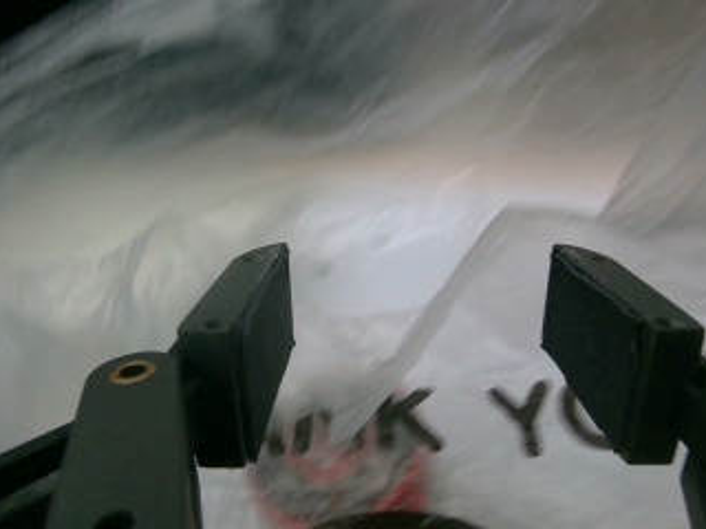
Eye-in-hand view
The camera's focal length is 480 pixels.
### What's the z-distance of the spot at (5, 441) from the camera? Report lengths in m.
roughly 0.331 metres

### What's the depth to the spot at (570, 417)? Report lengths in m.
roughly 0.227 metres

### How far from the camera would you say the spot at (552, 400) is? Report lengths in m.
roughly 0.237 metres

### Report the depth value at the spot at (563, 426). Report lengths in m.
roughly 0.225 metres

### What's the range from the camera to the spot at (546, 479)? Report lengths in m.
roughly 0.209 metres

### how far is it the spot at (552, 400) to the spot at (563, 426)
Report lengths in m.
roughly 0.015 metres

### how far away is the spot at (546, 479) from the spot at (5, 441)
Report lengths in m.
roughly 0.336 metres

